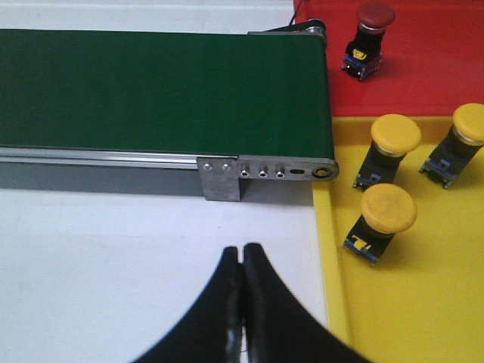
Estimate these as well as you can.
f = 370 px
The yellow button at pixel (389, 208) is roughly 3.7 centimeters across.
